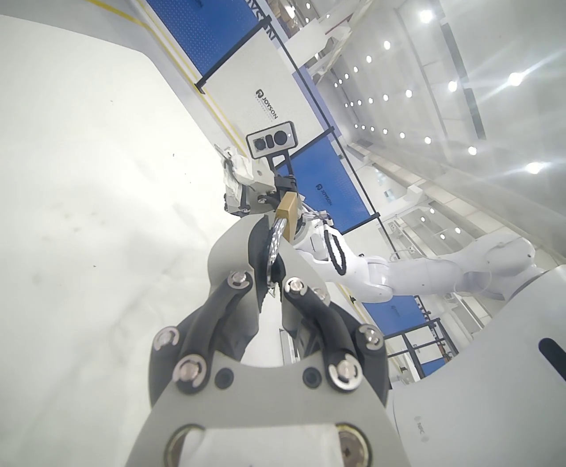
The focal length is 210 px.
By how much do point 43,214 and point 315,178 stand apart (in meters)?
2.955

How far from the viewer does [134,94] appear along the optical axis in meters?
0.409

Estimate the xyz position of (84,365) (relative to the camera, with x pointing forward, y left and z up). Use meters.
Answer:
(0.174, 0.170, -0.118)

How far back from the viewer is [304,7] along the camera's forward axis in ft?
16.293

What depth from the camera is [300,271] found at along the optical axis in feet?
0.340

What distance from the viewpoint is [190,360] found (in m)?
0.060

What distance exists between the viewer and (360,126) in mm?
6774

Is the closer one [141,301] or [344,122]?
[141,301]

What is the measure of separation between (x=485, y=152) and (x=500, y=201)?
1145 mm

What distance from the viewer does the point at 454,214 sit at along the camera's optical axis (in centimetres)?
507.3

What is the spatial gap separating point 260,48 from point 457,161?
5.141 m

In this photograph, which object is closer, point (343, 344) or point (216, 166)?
point (343, 344)

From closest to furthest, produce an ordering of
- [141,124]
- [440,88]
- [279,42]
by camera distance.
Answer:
1. [141,124]
2. [279,42]
3. [440,88]

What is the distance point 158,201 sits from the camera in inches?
13.51

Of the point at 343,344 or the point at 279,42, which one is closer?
the point at 343,344

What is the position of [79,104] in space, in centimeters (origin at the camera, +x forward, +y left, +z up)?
(28.5, 28.6, 18.8)

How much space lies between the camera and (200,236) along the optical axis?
1.309 ft

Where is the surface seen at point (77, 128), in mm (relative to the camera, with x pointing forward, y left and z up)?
(268, 269, 143)

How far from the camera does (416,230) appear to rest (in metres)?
5.956

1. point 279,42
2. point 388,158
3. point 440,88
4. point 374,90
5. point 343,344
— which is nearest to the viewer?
point 343,344

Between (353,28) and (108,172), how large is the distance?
277.83 inches

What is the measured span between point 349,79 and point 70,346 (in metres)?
8.001

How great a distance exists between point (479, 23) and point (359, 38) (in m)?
3.266
